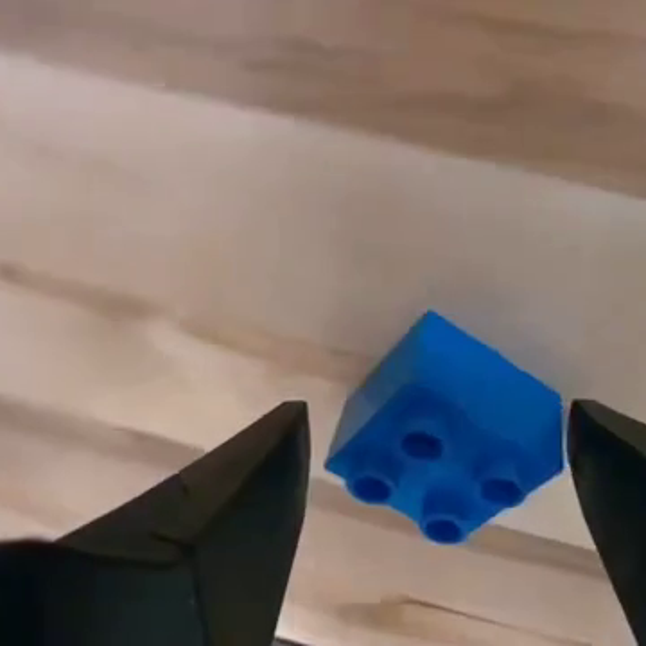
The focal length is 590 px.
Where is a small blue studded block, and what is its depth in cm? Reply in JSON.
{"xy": [447, 431], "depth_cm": 9.8}
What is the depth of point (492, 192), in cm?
9.4
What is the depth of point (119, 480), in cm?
16.6
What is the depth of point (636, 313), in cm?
10.3
